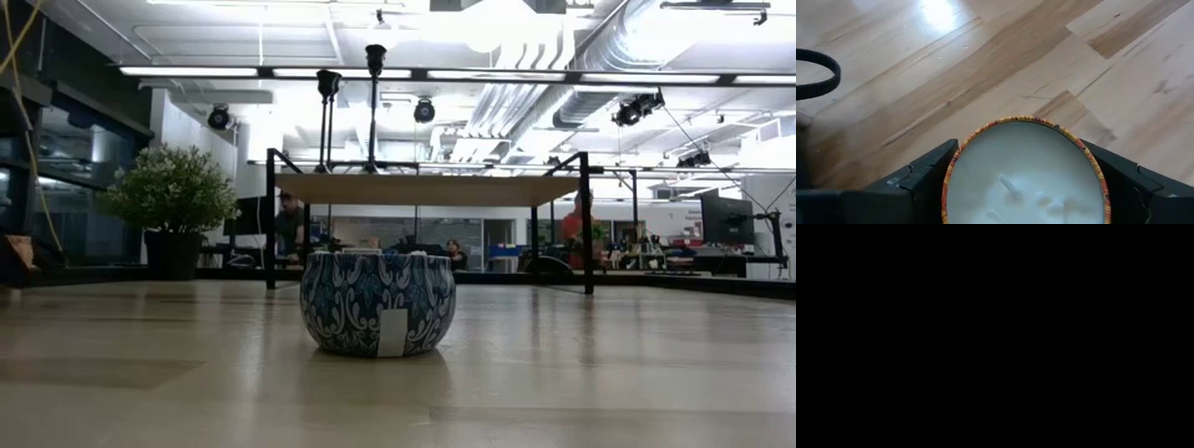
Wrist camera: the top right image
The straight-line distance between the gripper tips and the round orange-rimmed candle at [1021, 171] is 2.9 centimeters.
